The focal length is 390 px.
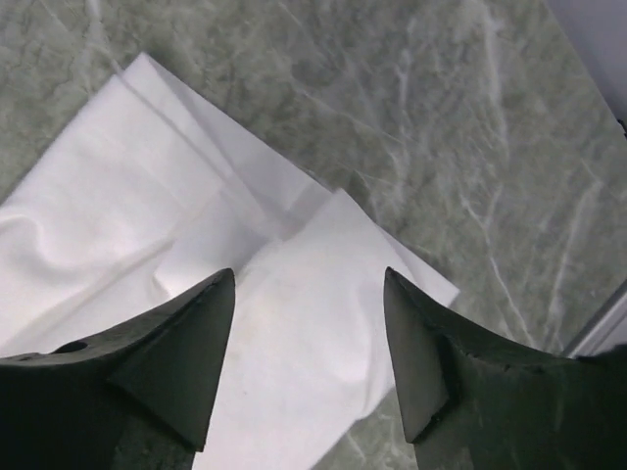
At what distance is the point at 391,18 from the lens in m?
0.188

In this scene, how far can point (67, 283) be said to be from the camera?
7.07 inches

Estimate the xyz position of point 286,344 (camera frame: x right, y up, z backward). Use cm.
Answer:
(-2.0, -6.4, -22.0)

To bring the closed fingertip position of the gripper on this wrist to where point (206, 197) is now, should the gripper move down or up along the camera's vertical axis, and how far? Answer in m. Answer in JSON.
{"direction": "up", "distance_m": 0.036}

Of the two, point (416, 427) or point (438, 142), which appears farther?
point (438, 142)

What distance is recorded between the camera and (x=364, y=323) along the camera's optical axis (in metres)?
0.231

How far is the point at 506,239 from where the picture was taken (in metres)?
0.243

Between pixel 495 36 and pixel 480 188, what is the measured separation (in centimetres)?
8.2

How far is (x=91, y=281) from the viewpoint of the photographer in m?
0.182

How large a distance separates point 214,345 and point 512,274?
0.208m

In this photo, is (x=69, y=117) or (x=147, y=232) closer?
(x=69, y=117)

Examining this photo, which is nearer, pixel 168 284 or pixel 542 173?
pixel 168 284

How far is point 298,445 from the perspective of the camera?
24.2 cm

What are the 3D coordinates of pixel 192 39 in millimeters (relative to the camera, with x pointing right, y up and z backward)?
(-56, 85, -167)

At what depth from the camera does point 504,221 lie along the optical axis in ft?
0.786

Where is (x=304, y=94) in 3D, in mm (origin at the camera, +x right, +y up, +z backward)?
(-8, 67, -187)

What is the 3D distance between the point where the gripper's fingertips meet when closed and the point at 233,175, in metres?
0.071

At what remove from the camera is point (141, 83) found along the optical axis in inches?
6.55

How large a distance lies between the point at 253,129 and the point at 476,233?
0.147 metres

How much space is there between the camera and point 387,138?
0.204m

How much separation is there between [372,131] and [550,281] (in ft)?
0.555

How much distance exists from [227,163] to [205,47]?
0.051 metres

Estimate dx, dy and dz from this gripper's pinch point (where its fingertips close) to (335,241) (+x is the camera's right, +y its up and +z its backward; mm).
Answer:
(13, 14, -62)

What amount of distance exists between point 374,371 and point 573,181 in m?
0.177

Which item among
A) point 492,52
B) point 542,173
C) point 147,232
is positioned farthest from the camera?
point 542,173

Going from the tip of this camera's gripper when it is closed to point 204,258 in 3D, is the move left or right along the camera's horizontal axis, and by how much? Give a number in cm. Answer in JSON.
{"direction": "left", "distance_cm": 5.4}

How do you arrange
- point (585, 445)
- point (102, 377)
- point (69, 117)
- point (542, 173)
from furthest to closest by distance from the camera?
1. point (542, 173)
2. point (69, 117)
3. point (102, 377)
4. point (585, 445)
